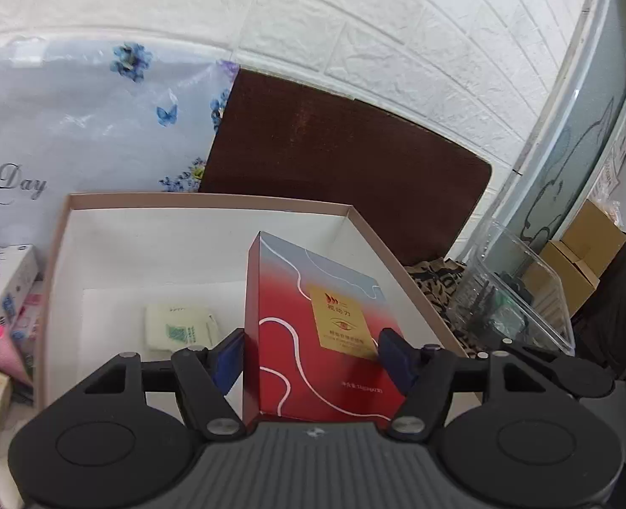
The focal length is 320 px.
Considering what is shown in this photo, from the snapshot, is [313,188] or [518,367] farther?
[313,188]

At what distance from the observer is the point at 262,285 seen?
14.2 centimetres

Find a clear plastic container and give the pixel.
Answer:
[518,293]

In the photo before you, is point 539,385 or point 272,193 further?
point 272,193

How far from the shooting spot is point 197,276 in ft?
1.078

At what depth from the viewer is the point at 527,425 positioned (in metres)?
0.051

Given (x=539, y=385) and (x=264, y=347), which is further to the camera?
(x=264, y=347)

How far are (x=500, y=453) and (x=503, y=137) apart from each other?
67.3 cm

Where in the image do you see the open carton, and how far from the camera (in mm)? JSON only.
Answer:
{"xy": [210, 199], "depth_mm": 273}

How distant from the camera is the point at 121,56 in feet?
0.558

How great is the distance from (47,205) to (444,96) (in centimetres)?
50.7

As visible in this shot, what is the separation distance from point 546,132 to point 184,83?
0.776 metres

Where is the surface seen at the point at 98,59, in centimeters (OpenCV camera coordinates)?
(-16.2, -14.7, 16.1)

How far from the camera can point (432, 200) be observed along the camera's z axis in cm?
46.2

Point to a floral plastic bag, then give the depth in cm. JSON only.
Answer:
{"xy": [88, 111], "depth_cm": 18.3}

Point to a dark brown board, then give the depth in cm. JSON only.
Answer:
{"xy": [341, 149], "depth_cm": 32.9}

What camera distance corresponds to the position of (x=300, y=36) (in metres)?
0.255

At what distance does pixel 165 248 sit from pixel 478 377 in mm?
283

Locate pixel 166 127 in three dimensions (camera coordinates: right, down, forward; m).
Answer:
(-0.123, -0.106, 0.227)

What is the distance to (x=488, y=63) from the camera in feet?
1.248

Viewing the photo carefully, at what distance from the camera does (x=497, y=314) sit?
0.433 meters

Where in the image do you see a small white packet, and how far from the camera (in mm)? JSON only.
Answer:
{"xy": [177, 327], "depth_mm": 274}
